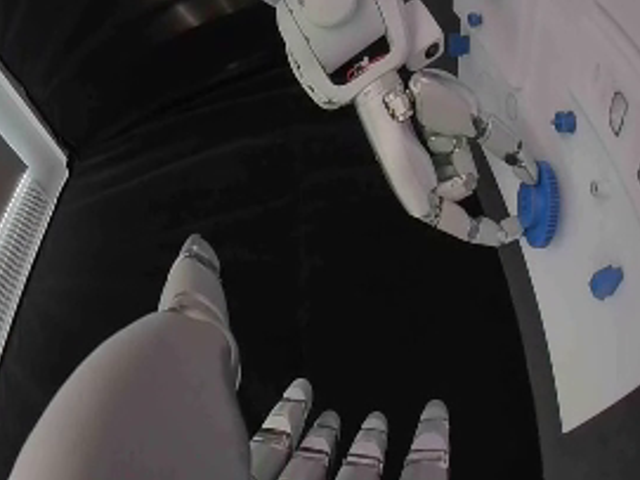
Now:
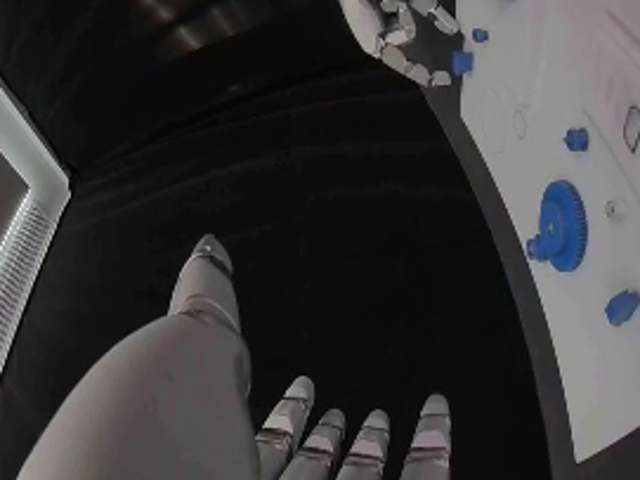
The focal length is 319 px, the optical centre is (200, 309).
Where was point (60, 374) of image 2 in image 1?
[61, 351]
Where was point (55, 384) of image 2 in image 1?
[56, 361]
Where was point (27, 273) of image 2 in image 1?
[26, 252]
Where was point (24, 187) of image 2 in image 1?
[22, 167]
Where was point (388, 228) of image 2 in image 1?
[385, 206]
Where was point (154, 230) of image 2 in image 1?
[153, 207]
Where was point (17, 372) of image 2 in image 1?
[18, 350]
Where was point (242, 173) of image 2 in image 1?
[240, 151]
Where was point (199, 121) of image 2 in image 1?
[198, 99]
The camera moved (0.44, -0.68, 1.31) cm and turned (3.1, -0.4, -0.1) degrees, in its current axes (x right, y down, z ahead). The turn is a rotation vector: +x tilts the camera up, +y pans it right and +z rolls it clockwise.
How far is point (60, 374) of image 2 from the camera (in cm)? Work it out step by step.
Match in image 1: (61, 351)
Lens distortion: too large to triangulate
Depth ≈ 99.6 cm
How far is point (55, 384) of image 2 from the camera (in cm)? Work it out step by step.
Match in image 1: (56, 361)
Lens distortion: too large to triangulate
Depth ≈ 99.0 cm
